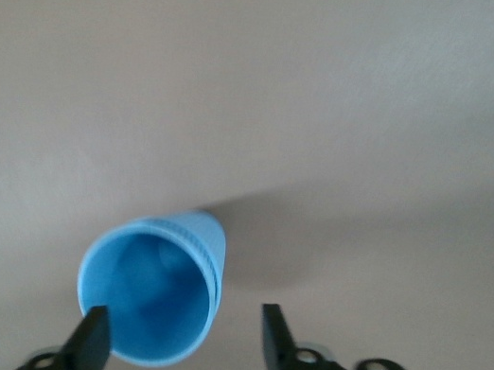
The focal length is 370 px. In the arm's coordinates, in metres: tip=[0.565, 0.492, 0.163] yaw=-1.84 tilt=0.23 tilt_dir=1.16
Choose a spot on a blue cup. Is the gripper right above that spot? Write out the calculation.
Blue cup: at (155, 269)
Spot straight below the gripper: (213, 275)
Offset right in the image ≈ -0.057 m
Offset up in the image ≈ -0.016 m
Image right, in the arm's axes = (cos(yaw), sin(yaw)) = (cos(-1.84), sin(-1.84)) = (-0.266, -0.964)
Image up, in the arm's axes = (-sin(yaw), cos(yaw)) = (0.964, -0.266)
Move = offset right · image right + offset up · image up = -0.057 · (-0.266, -0.964) + (-0.016) · (0.964, -0.266) = (0.000, 0.059) m
New position = tip + move = (0.565, 0.492) + (0.000, 0.059) = (0.565, 0.551) m
Length of the move = √(0.000² + 0.059²) = 0.059 m
Lined up (within 0.02 m)? 0.059 ≥ 0.02, so no
